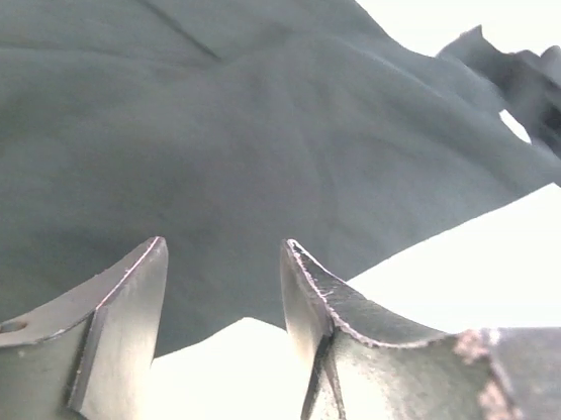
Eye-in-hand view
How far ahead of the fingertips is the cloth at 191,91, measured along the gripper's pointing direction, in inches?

Approximately 4.5 in.

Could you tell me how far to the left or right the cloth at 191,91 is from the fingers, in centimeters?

Estimate: 2.2 cm left.

